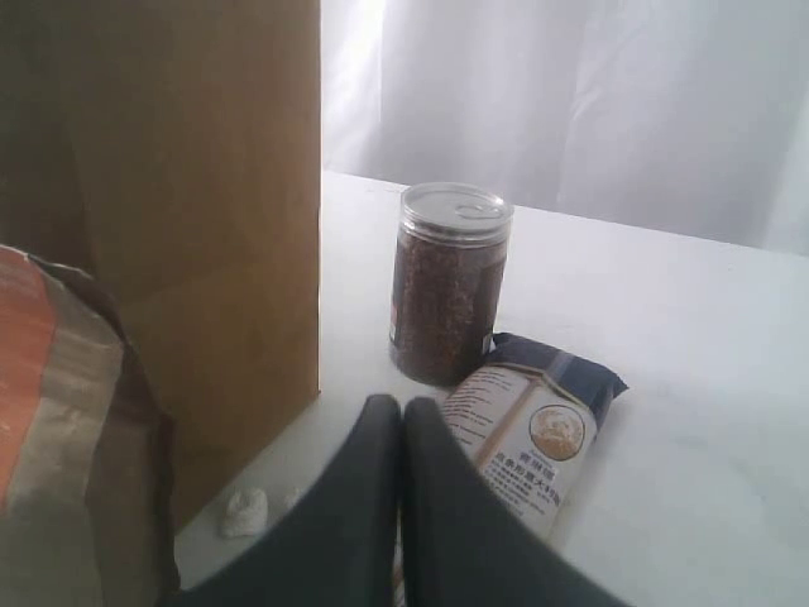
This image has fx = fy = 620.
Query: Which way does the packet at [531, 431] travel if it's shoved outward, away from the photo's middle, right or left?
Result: right
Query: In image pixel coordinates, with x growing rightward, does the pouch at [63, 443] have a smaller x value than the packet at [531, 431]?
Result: yes
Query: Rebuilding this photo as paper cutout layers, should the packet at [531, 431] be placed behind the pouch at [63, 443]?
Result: yes
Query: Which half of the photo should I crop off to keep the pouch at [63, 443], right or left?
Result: right
